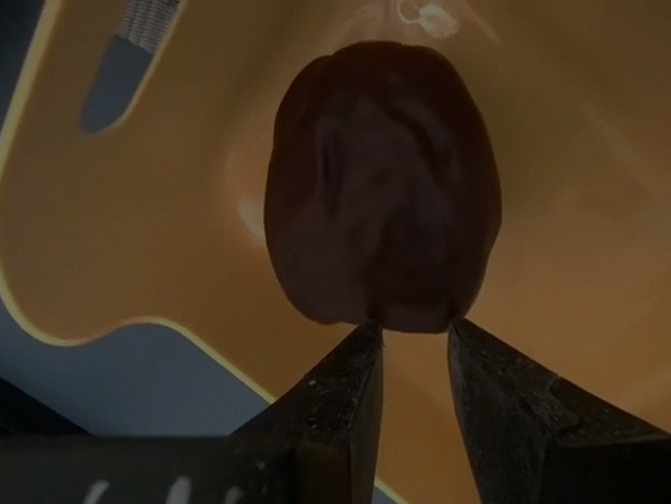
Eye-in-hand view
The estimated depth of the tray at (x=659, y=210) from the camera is 13.3 centimeters.
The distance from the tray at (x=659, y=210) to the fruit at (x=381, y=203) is 9.6 centimeters.
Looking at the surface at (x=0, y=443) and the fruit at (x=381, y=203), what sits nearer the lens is the surface at (x=0, y=443).
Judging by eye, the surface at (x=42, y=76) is 8.7 centimeters from the camera.
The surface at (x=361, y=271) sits 10.8 centimeters from the camera.
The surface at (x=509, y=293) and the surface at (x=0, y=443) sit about 15.1 centimeters from each other.
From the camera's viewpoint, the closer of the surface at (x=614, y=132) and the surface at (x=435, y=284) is the surface at (x=435, y=284).
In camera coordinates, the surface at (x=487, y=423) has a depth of 8.2 centimeters.
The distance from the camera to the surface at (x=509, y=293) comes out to 15.9 centimeters.
